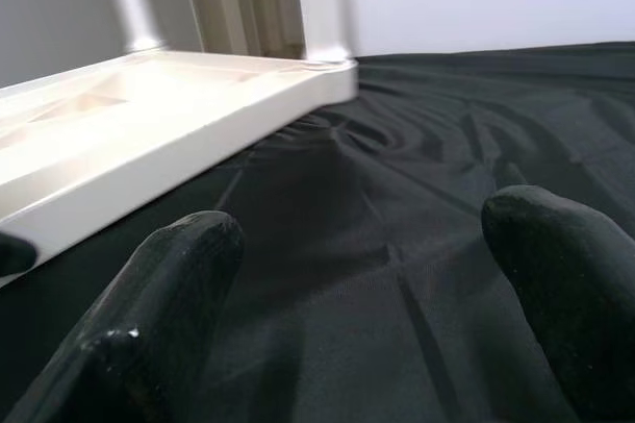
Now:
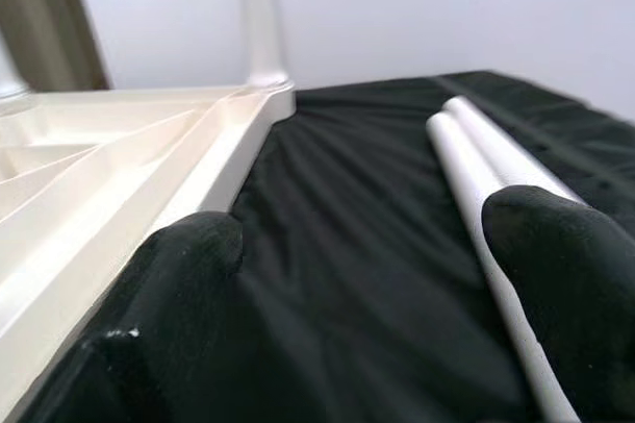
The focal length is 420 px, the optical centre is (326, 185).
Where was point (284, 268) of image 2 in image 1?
hidden
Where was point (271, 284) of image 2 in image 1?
hidden
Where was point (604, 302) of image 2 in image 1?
on the gripper
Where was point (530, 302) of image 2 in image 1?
on the gripper
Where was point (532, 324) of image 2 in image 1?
on the gripper
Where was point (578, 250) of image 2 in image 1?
on the gripper
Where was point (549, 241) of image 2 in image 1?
on the gripper
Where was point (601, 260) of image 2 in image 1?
on the gripper
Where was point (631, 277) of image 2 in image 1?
on the gripper
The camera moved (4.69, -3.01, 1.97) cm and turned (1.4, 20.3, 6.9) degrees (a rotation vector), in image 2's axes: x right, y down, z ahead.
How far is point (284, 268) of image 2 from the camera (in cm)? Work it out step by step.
Same point in image 1: hidden, so can't triangulate
Estimated depth ~ 25.6 cm
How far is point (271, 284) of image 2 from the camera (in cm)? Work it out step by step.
Same point in image 1: hidden, so can't triangulate
Estimated depth ~ 24.2 cm
